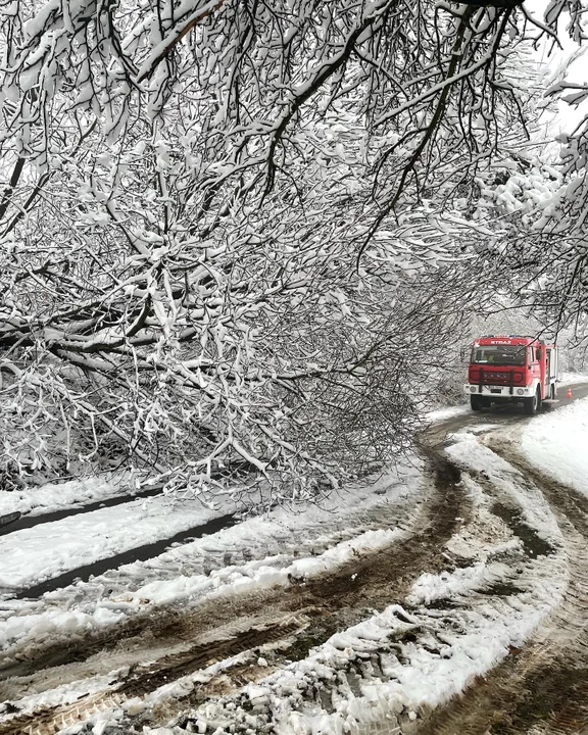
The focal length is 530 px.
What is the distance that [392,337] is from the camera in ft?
25.5

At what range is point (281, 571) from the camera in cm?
483

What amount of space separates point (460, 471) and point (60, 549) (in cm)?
705

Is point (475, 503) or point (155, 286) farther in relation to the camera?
point (475, 503)

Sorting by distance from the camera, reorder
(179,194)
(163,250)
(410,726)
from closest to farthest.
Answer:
(410,726), (163,250), (179,194)

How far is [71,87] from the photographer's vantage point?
3.50 meters

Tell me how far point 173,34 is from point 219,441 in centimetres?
481

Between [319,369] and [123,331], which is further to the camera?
[319,369]

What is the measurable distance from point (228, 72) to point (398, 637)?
4.25 meters

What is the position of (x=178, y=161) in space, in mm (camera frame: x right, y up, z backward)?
(-1568, 2783, -7133)

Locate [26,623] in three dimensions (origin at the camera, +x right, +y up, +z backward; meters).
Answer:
(-1.96, -1.87, -3.85)

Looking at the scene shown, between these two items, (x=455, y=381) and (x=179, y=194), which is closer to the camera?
(x=179, y=194)

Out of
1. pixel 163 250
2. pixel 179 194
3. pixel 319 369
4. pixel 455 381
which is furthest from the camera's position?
pixel 455 381

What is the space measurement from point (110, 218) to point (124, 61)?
3499mm

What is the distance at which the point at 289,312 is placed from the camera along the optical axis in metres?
6.87

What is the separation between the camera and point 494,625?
4031 millimetres

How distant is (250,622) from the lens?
3973 millimetres

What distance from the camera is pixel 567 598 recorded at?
15.2ft

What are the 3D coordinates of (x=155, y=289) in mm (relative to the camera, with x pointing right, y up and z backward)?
(-1459, 824, -5562)

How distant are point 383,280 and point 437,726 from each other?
6144 millimetres

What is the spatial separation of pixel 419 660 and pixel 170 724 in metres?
1.63

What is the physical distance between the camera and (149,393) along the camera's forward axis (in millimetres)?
7184

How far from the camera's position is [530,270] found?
26.8 feet
